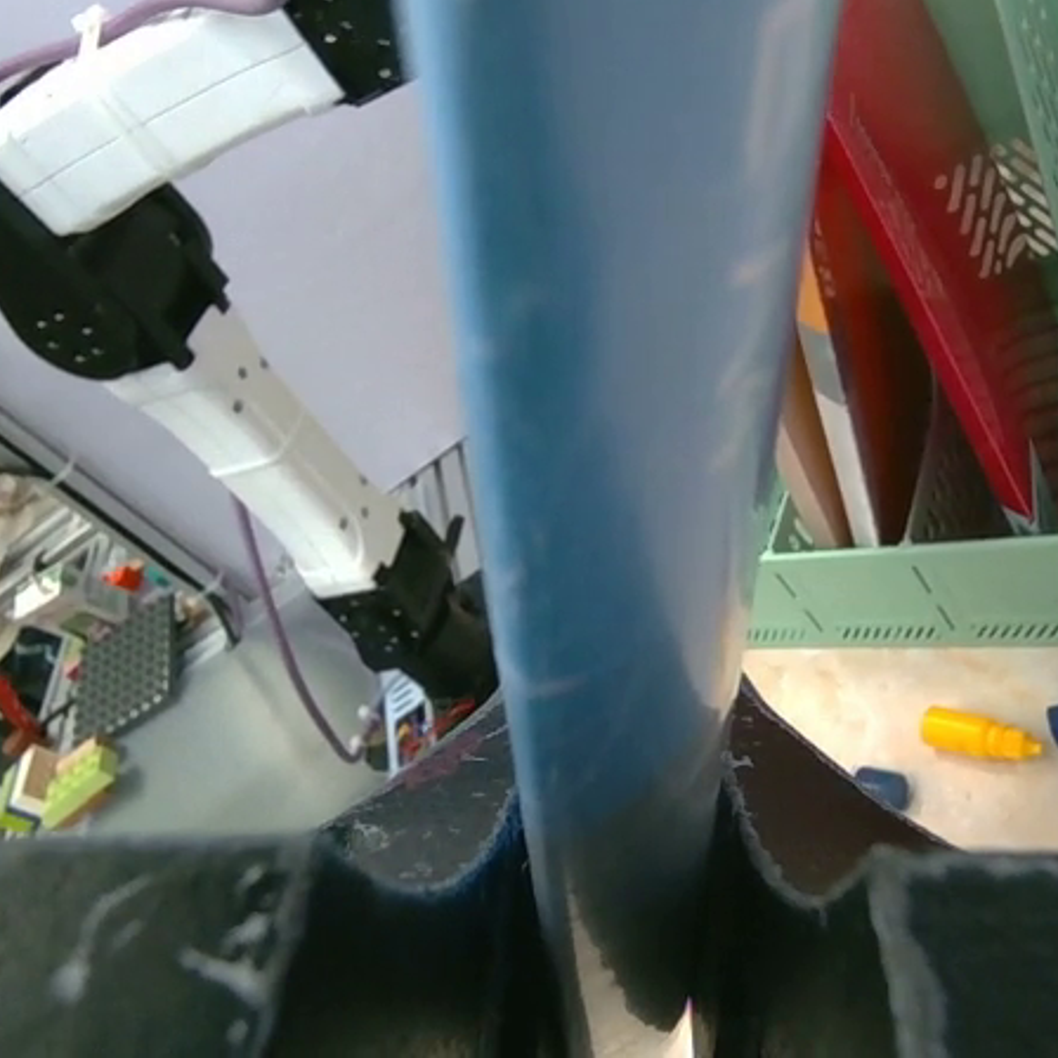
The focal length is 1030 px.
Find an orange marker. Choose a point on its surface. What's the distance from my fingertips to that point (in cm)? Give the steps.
Where the fingertips would meet: pixel (637, 639), depth ≈ 14.9 cm
Orange marker: pixel (959, 733), depth ≈ 50.9 cm
Ahead = object depth - fingertip depth = 50.9 - 14.9 = 36.0 cm
Right of the fingertips ≈ 15.1 cm
Down from the fingertips ≈ 9.7 cm
Total distance = √(ahead² + right² + down²) = √(36.0² + 15.1² + 9.7²) = 40.2 cm
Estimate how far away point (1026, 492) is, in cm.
46.6
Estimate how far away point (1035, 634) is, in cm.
52.8
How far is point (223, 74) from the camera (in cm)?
39.0
